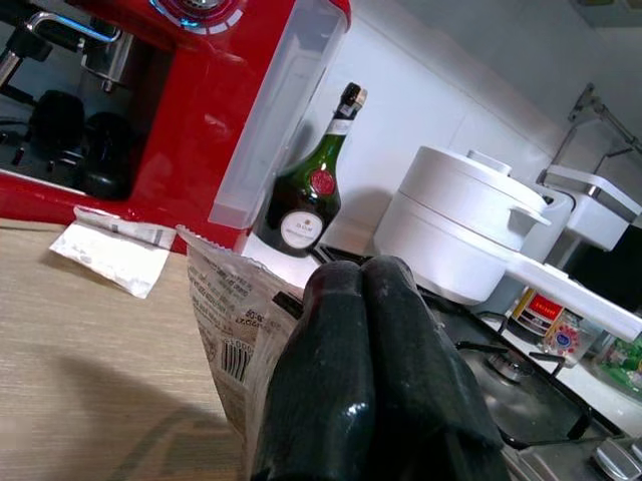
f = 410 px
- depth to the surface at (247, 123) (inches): 13.0
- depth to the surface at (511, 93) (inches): 29.5
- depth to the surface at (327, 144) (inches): 19.9
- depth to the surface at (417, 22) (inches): 23.1
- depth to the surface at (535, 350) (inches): 26.0
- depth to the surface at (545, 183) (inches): 33.1
